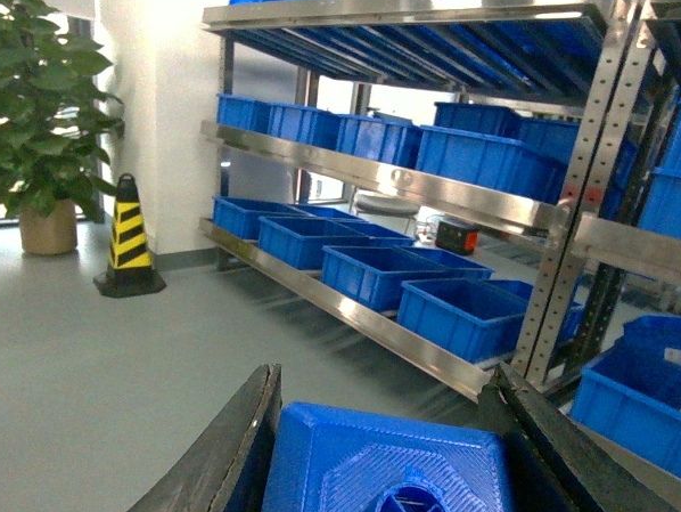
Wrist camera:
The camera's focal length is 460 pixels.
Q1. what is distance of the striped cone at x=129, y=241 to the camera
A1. 249 centimetres

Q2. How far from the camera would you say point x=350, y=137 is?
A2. 182 centimetres

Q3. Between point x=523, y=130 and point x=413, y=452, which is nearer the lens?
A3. point x=413, y=452

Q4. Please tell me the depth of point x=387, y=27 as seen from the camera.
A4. 181 centimetres

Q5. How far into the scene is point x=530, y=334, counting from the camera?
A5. 147 centimetres

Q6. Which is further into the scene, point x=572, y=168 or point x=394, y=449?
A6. point x=572, y=168

